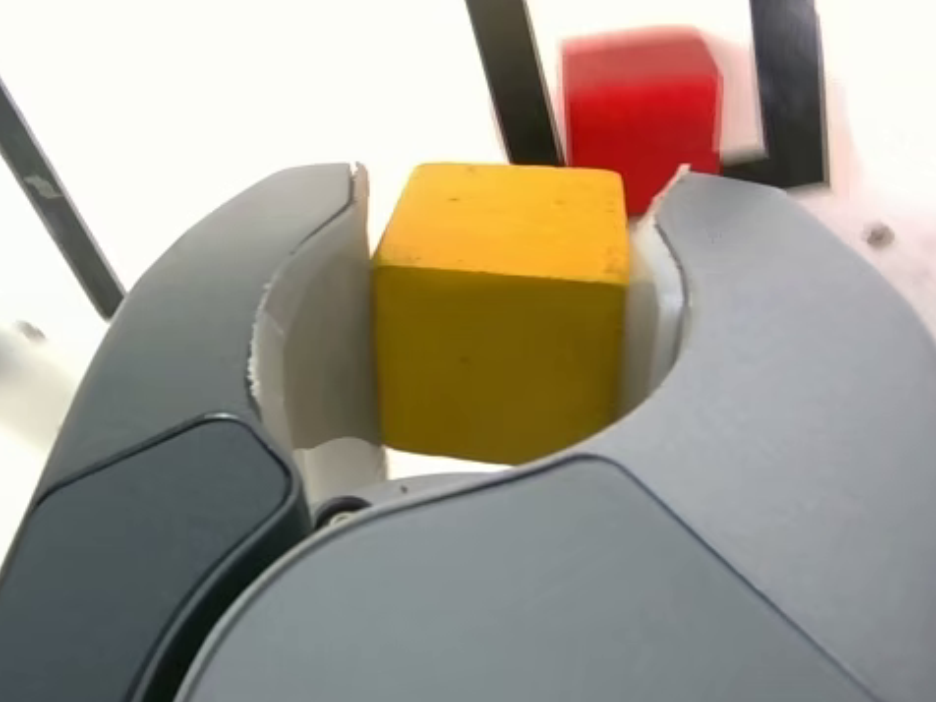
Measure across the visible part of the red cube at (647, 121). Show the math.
Real span ≈ 4.0 cm
Edges: (563, 121), (718, 121)
Span in the image = 718 − 563 = 155 px
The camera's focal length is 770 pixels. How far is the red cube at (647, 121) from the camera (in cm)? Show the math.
Distance = focal length × real span ÷ span in the image = 770 × 4.0 ÷ 155 = 19.9 cm
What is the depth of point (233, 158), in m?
0.283
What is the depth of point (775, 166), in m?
0.246
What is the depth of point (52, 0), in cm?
26.3
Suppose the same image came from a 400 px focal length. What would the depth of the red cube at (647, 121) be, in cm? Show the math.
Distance = focal length × real span ÷ span in the image = 400 × 4.0 ÷ 155 = 10.3 cm
